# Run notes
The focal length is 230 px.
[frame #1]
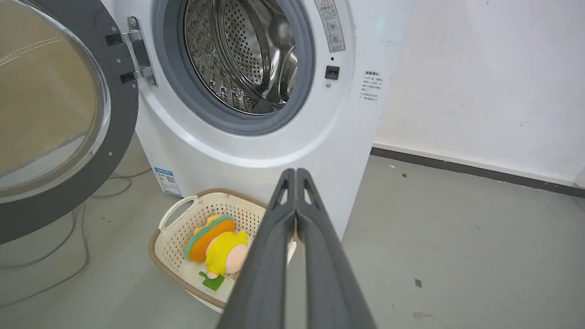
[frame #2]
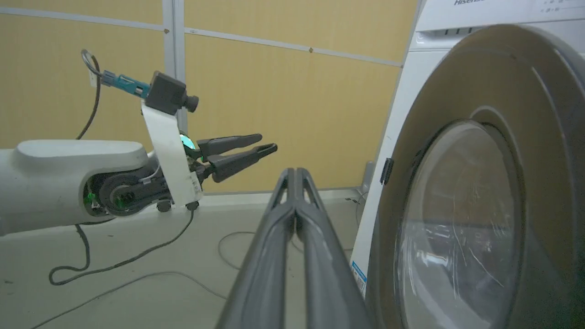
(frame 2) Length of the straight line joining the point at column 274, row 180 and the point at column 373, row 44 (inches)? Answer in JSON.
{"value_in": 32.5}
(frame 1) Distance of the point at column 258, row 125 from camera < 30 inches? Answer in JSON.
{"value": true}
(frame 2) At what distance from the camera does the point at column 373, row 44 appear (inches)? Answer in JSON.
{"value_in": 41.9}
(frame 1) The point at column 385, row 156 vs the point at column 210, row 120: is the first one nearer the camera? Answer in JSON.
{"value": false}
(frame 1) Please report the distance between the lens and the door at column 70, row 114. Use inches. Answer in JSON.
{"value_in": 16.0}
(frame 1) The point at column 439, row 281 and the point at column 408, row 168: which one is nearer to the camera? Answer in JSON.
{"value": "point at column 439, row 281"}
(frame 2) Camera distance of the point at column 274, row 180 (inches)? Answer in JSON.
{"value_in": 47.0}
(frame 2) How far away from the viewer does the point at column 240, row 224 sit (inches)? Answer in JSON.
{"value_in": 39.6}
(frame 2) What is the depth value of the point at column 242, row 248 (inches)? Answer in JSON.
{"value_in": 34.4}
